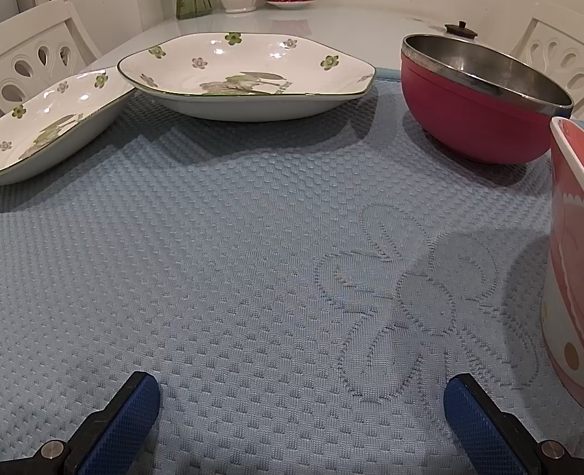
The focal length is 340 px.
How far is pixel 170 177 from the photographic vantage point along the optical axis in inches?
7.26

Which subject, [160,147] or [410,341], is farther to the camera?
[160,147]

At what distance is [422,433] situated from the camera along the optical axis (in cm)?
9.2

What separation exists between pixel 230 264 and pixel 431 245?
9.1 centimetres

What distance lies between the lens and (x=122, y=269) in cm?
14.0

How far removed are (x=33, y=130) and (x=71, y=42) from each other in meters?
0.448

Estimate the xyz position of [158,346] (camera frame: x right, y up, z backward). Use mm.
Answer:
(-51, -40, -115)

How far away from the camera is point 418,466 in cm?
8.4

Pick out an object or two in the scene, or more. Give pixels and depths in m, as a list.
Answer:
- mat (241,232): 0.153 m
- red bowl (481,112): 0.140 m

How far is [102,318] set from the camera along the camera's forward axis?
0.404 ft

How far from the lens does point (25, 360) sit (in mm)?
107

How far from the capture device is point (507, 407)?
94mm

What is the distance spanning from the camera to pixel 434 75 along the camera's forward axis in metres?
0.146

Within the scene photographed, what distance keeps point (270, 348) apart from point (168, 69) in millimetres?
228

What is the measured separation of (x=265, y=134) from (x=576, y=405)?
8.77 inches

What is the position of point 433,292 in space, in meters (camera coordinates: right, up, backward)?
(0.058, -0.022, -0.129)

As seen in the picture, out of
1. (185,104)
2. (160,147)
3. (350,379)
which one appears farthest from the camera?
(160,147)

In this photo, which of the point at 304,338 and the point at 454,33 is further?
the point at 454,33
